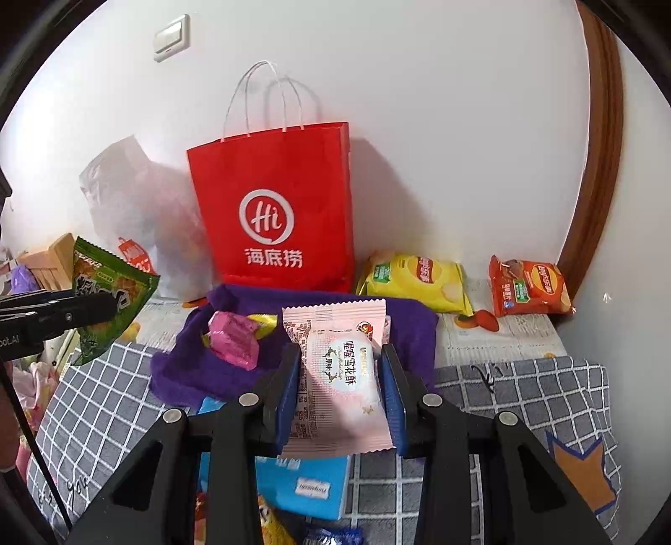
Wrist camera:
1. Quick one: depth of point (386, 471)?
Somewhere near 20.8 cm.
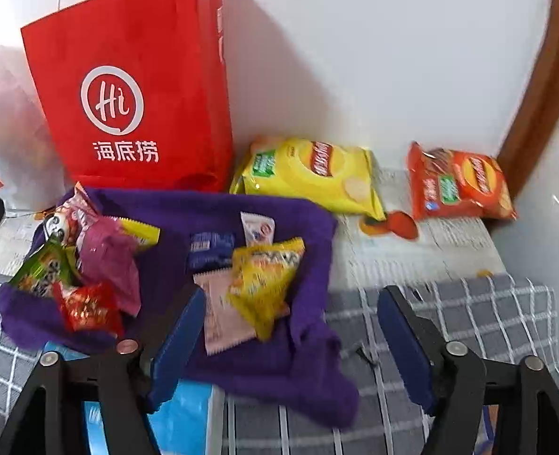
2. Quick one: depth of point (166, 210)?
Somewhere near 33.2 cm.
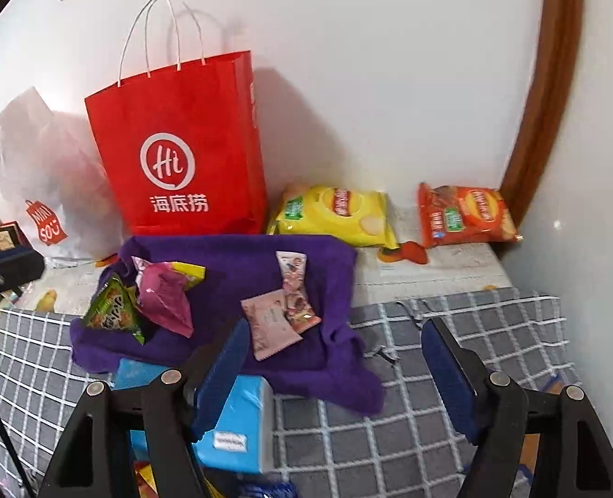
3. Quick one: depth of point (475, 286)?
Somewhere near 35.6 cm.
